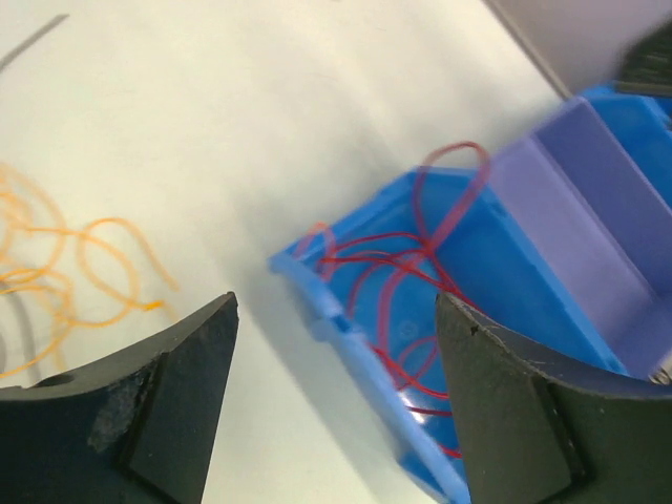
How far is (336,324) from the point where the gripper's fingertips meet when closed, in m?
0.104

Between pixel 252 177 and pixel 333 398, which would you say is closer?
pixel 333 398

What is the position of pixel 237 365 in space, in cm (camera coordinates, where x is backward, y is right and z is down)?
(-33.5, -8.3, 9.1)

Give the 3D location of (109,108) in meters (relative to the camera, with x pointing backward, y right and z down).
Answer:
(-0.363, -0.205, -0.131)

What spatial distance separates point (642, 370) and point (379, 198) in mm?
265

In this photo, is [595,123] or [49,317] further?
[595,123]

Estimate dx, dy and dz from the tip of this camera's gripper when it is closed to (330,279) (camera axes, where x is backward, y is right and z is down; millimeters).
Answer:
(-214, -6, 4)

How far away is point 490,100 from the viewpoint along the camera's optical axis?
457mm

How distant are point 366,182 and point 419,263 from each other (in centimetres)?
9.3

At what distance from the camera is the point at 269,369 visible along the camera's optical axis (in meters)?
0.340

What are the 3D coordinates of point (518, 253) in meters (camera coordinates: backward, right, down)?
(-0.296, 0.129, -0.001)

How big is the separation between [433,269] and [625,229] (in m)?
0.216

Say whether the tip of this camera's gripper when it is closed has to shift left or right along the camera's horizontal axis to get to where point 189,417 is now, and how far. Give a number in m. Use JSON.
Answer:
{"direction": "left", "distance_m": 0.036}

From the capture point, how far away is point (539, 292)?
0.986 feet

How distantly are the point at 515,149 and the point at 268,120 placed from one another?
0.863 feet

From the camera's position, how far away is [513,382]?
8.4 centimetres

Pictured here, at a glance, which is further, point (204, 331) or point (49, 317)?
point (49, 317)

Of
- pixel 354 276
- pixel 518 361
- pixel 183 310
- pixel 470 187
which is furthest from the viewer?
pixel 354 276

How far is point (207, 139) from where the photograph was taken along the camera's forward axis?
37.5 centimetres

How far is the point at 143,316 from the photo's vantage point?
12.93 inches

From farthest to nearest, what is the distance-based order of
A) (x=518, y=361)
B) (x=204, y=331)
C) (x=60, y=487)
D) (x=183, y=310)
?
(x=183, y=310) → (x=204, y=331) → (x=518, y=361) → (x=60, y=487)

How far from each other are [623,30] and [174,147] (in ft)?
1.668

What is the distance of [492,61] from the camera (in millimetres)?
471

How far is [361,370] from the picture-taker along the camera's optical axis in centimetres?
25.0

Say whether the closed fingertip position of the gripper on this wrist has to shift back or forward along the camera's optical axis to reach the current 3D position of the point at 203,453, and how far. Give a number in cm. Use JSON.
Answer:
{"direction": "back", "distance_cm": 3.7}

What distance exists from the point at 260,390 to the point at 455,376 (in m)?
0.242

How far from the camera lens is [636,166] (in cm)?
38.1
